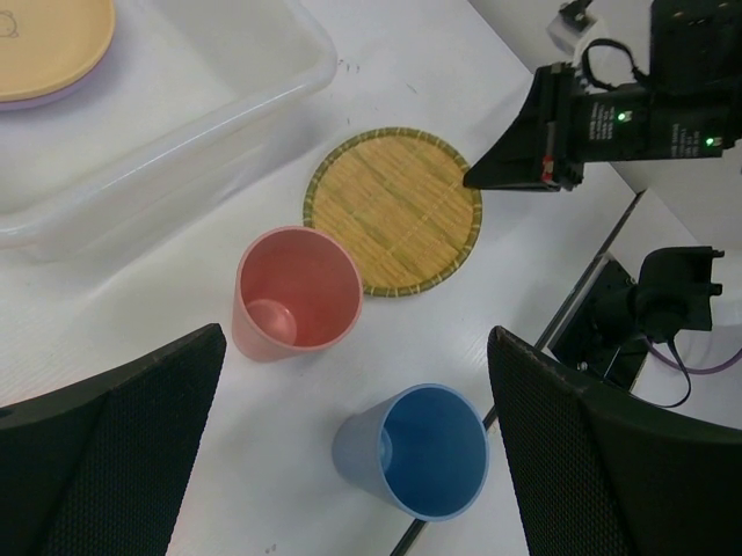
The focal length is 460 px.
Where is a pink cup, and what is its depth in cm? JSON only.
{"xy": [299, 289], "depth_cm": 39.1}
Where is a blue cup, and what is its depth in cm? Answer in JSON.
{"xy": [415, 451], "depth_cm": 38.5}
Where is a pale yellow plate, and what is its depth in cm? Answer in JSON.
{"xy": [55, 41], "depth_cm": 40.2}
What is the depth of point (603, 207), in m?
0.669
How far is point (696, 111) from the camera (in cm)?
32.6
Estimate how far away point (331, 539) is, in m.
0.375
